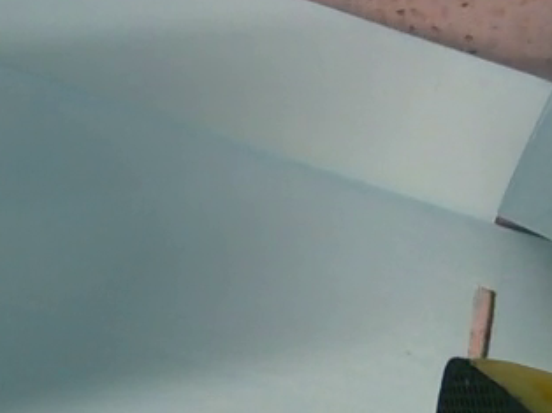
<question>Distance of the point at 145,23 from the lens? A rough figure will do. Reply in plain English.</question>
<answer>I'd say 0.18 meters.</answer>
<question>Distance of the point at 327,318 from the lens? A rough figure will do. Reply in plain English.</question>
<answer>I'd say 0.18 meters.</answer>
<question>Distance of the point at 16,355 from the lens? A rough figure will do. Reply in plain English.</question>
<answer>I'd say 0.15 meters.</answer>
<question>Distance of the point at 477,195 from the lens? A rough figure will do. Reply in plain English.</question>
<answer>I'd say 0.19 meters.</answer>
<question>Distance of the point at 544,86 from the lens? A rough figure will do. Reply in plain English.</question>
<answer>I'd say 0.21 meters.</answer>
<question>Distance of the point at 211,76 from the lens? A rough figure will do. Reply in plain English.</question>
<answer>I'd say 0.18 meters.</answer>
